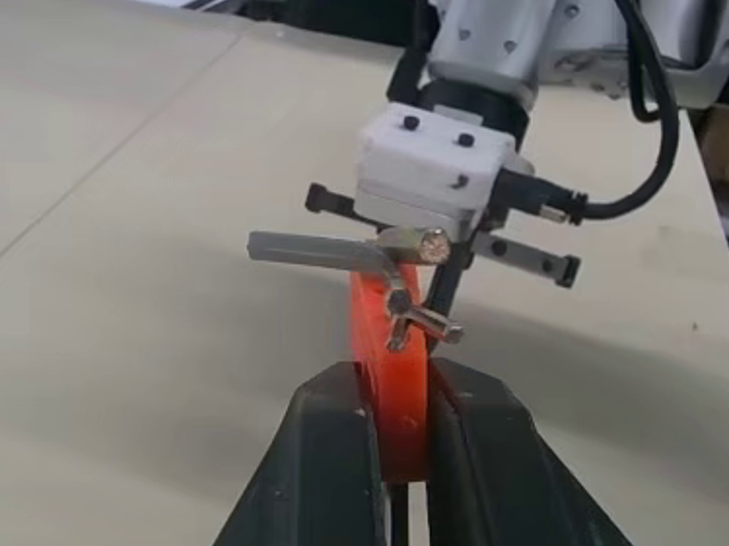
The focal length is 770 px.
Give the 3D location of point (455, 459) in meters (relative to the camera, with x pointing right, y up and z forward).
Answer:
(0.009, -0.018, 0.075)

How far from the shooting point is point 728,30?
29.6 centimetres

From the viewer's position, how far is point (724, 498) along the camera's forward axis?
30.8 centimetres

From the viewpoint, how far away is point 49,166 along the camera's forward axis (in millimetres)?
448

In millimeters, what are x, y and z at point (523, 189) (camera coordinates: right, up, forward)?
(53, 28, 265)

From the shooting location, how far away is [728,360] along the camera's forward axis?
0.388 metres

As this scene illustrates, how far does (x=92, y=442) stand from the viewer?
0.280m

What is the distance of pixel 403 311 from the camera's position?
0.089m

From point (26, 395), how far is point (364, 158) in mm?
163

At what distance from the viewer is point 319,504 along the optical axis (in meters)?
0.066

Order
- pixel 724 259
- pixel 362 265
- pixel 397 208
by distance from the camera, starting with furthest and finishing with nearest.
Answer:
1. pixel 724 259
2. pixel 397 208
3. pixel 362 265

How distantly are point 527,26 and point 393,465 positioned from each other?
24.3 cm

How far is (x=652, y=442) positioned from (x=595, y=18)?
0.174 metres

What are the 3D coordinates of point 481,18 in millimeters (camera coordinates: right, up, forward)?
(43, 95, 295)

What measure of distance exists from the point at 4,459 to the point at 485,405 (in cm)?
24.2

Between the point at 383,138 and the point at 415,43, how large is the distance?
0.087 meters

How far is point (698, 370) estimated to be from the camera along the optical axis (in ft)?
1.235

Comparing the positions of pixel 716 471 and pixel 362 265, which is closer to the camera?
pixel 362 265

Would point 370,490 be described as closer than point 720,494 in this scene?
Yes

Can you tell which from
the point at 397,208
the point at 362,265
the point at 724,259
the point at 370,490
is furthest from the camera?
the point at 724,259

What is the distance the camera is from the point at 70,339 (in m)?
0.326

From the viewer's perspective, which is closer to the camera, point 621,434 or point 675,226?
point 621,434

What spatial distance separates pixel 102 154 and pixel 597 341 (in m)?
0.308
